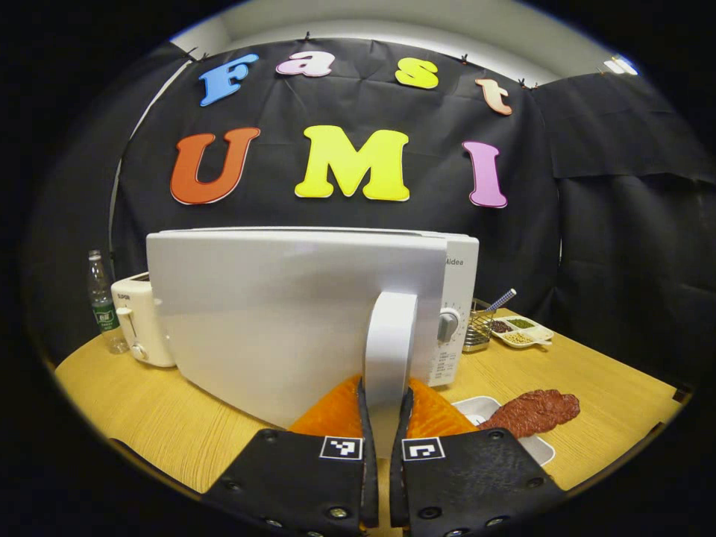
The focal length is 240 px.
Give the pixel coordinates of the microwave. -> (x=457, y=298)
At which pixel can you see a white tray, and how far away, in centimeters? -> (x=483, y=409), 20.2 cm
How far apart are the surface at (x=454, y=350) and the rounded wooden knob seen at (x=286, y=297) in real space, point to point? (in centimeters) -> I'd need a view that shows the rounded wooden knob, and this one doesn't.
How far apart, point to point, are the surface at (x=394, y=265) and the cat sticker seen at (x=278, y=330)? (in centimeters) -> I don't see a cat sticker.
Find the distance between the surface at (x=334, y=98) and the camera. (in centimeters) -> 60.5 cm
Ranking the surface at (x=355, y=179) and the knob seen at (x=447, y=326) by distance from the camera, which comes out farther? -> the surface at (x=355, y=179)
